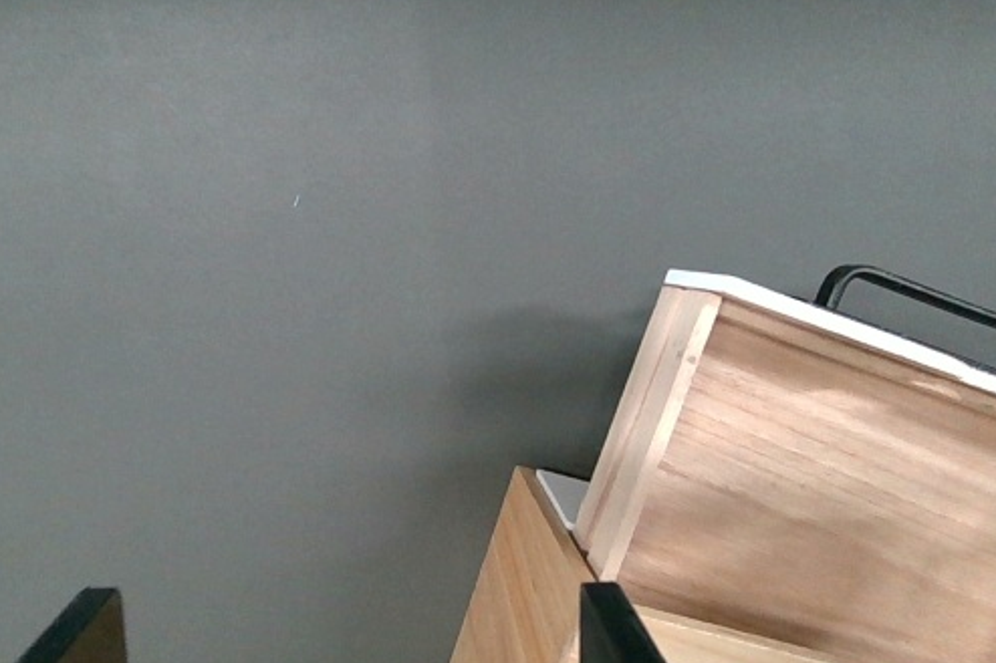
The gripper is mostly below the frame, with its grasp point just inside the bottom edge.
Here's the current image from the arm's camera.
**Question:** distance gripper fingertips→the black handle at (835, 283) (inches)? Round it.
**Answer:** About 15 inches from the black handle at (835, 283).

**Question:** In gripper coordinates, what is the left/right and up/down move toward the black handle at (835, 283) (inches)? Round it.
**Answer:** Shift 10 inches to the right and 3 inches up.

